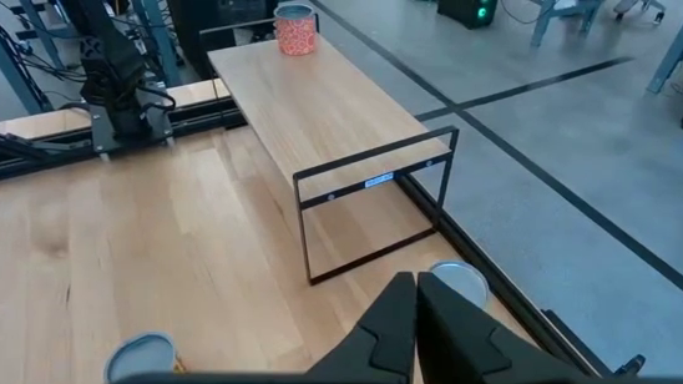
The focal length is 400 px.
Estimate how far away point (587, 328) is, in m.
1.46
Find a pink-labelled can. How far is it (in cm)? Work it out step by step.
Pixel: (296, 23)
Edges: (276, 29), (315, 29)
Span in pixels = 315 − 276 = 39 px
Actual span ≈ 6.4 cm
Distance from the camera = focal length × actual span / span in pixels = 400 × 6.4 / 39 = 65.6 cm
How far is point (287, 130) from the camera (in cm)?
50.8
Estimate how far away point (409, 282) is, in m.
0.10
